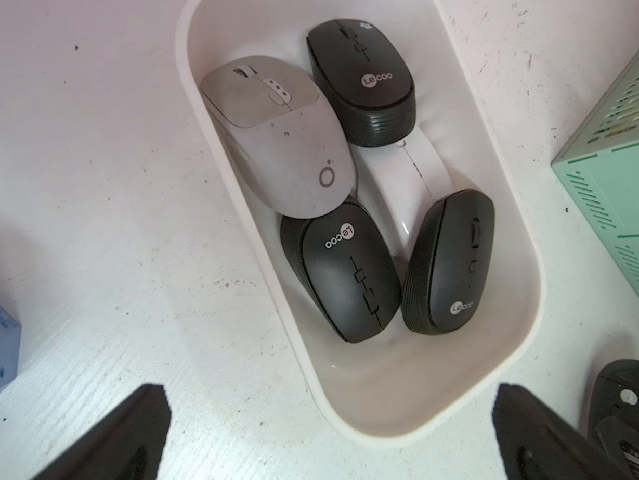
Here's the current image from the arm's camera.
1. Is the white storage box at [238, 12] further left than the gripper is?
yes
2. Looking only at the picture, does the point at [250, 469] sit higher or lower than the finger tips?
lower
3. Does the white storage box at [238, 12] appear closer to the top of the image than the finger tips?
yes
